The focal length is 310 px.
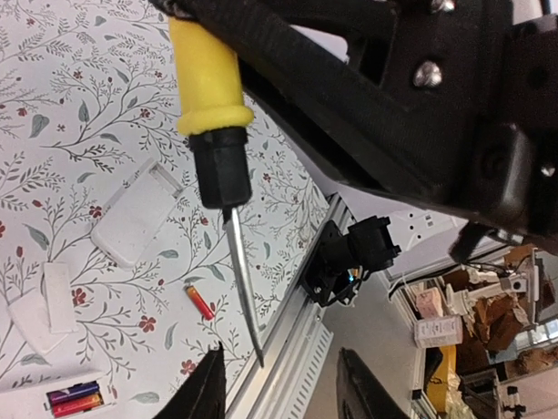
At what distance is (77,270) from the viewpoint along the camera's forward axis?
240 millimetres

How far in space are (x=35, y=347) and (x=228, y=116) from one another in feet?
0.828

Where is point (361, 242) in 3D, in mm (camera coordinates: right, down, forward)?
(130, 52, 476)

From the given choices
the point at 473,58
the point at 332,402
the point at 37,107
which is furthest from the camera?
the point at 332,402

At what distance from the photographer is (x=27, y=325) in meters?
0.180

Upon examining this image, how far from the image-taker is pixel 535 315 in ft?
1.630

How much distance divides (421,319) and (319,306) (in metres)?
0.581

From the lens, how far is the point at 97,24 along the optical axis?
0.353 meters

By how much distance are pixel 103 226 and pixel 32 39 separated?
0.265 meters

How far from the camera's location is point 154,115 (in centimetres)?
38.6

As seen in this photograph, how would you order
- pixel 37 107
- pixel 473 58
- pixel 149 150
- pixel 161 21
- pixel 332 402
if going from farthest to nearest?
pixel 161 21
pixel 332 402
pixel 149 150
pixel 37 107
pixel 473 58

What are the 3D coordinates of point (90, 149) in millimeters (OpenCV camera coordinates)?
(-206, -65, 294)

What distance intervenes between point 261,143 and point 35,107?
0.391m

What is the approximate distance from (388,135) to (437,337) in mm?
870

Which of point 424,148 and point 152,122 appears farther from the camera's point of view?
point 152,122

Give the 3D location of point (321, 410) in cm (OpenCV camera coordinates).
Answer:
(6.3, 30.0, 39.6)

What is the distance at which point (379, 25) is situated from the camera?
80 millimetres

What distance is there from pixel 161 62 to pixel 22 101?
24.8 cm

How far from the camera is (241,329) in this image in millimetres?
361

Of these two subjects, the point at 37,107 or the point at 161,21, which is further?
the point at 161,21

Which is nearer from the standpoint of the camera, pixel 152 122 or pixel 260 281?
pixel 152 122

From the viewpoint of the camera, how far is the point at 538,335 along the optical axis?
9.914 ft

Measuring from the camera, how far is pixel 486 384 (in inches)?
95.88
